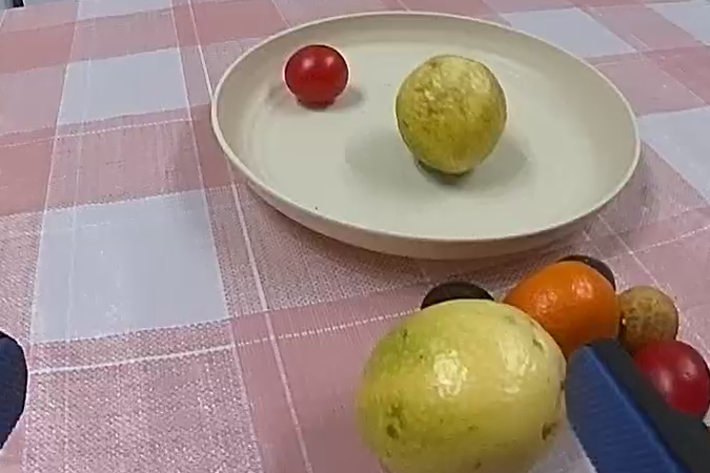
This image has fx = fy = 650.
Input: If a cloth is pulled across the picture starting from the right edge, which gets covered first: the yellow-green guava at (451, 114) or the red tomato at (315, 75)?
Output: the yellow-green guava
Input: Is this statement false or true: the red tomato at (315, 75) is not to the left of the yellow-green guava at (451, 114)?
Output: false
